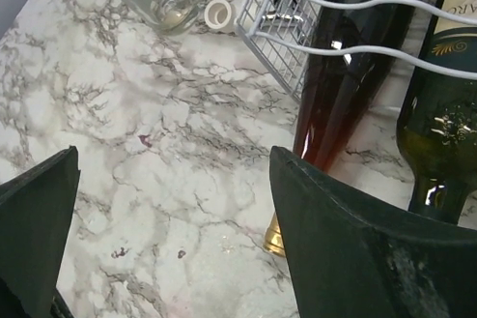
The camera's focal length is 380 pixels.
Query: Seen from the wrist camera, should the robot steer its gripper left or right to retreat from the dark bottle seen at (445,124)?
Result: Left
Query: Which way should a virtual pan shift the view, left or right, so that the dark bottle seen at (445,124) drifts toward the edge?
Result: Left
